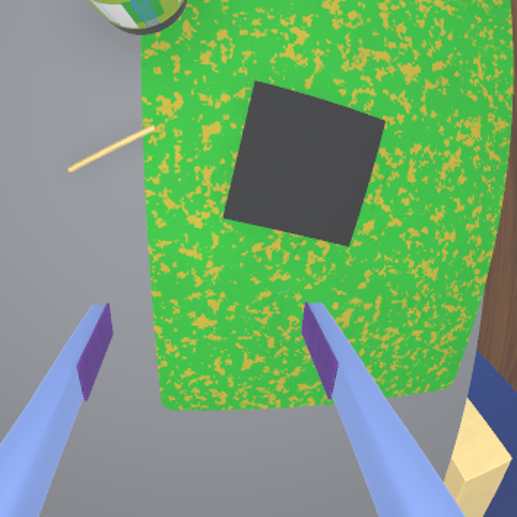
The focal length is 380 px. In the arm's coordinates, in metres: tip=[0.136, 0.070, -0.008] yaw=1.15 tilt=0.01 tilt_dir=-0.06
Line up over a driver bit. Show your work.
Driver bit: pixel (111, 148)
Spot straight below the gripper: (205, 245)
Gap right in the image ≈ -0.049 m
Gap up in the image ≈ 0.057 m
Image right, in the arm's axes = (cos(yaw), sin(yaw)) = (cos(1.15), sin(1.15)) = (0.408, 0.913)
Image up, in the arm's axes = (-sin(yaw), cos(yaw)) = (-0.913, 0.408)
Move = gap right × image right + gap up × image up = -0.049 × (0.408, 0.913) + 0.057 × (-0.913, 0.408) = (-0.072, -0.021) m
Goal = tip + move = (0.136, 0.070) + (-0.072, -0.021) = (0.064, 0.049) m
Distance to move = √((-0.072)² + (-0.021)²) = 0.075 m
Lined up before the move (within 0.02 m)? 0.075 ≥ 0.02, so no
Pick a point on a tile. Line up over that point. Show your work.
Tile: pixel (303, 165)
Spot straight below the gripper: (205, 245)
Gap right in the image ≈ 0.054 m
Gap up in the image ≈ 0.046 m
Image right, in the arm's axes = (cos(yaw), sin(yaw)) = (cos(1.15), sin(1.15)) = (0.408, 0.913)
Image up, in the arm's axes = (-sin(yaw), cos(yaw)) = (-0.913, 0.408)
Move = gap right × image right + gap up × image up = 0.054 × (0.408, 0.913) + 0.046 × (-0.913, 0.408) = (-0.020, 0.068) m
Goal = tip + move = (0.136, 0.070) + (-0.020, 0.068) = (0.116, 0.138) m
Distance to move = √((-0.020)² + 0.068²) = 0.071 m
Lined up before the move (within 0.02 m)? 0.071 ≥ 0.02, so no
